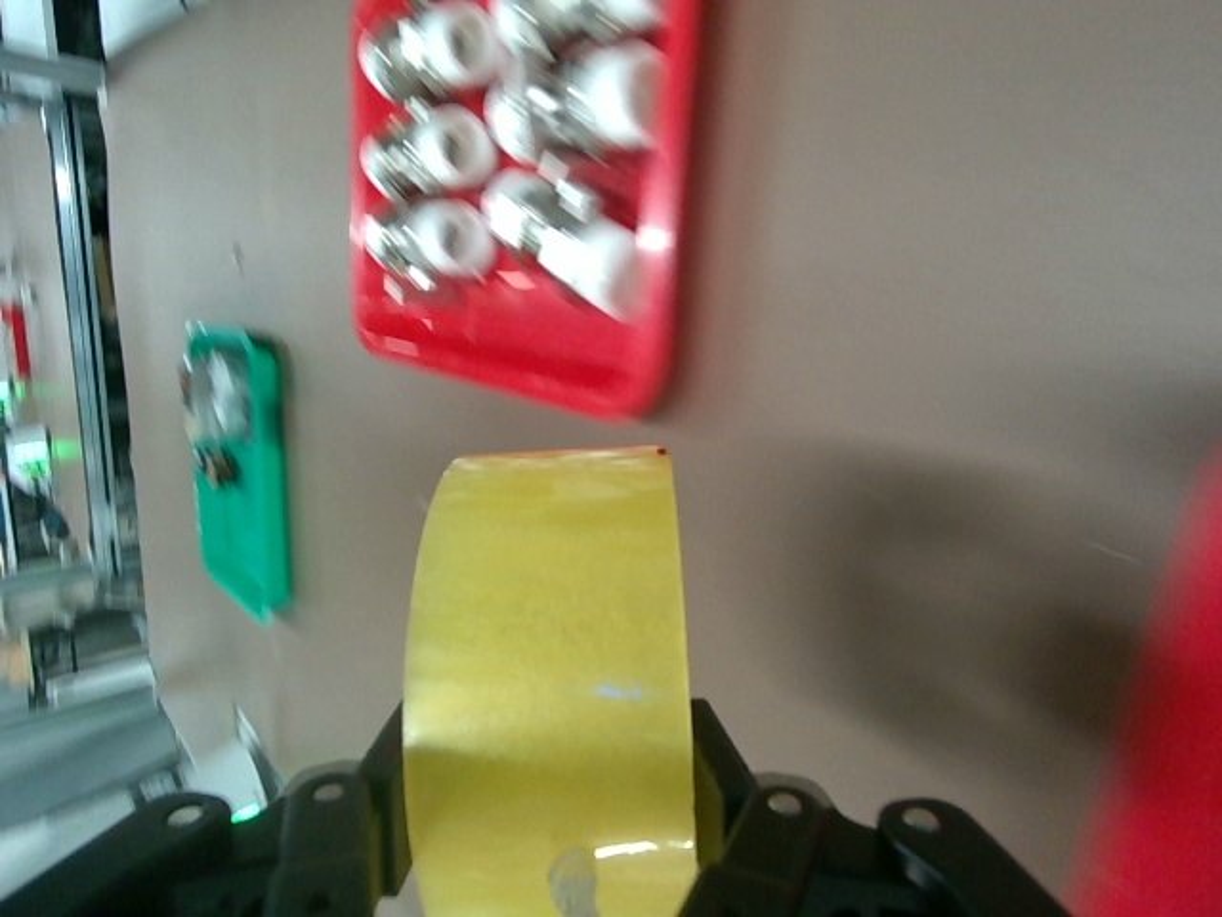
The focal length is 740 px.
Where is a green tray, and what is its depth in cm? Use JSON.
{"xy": [231, 373], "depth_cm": 80.5}
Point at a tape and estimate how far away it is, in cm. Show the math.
Pixel: (545, 688)
Endpoints: (406, 690), (686, 681)
Size in pixels = sqrt((686 - 406)^2 + (690 - 681)^2) = 280 px
Physical size ≈ 5.1 cm
Depth = focal length * physical size / size in pixels = 740 * 5.1 / 280 = 13.5 cm
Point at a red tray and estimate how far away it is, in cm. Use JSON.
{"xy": [510, 333], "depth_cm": 46.5}
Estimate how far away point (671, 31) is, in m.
0.317
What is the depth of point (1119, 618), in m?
0.243
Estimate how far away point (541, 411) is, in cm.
46.3
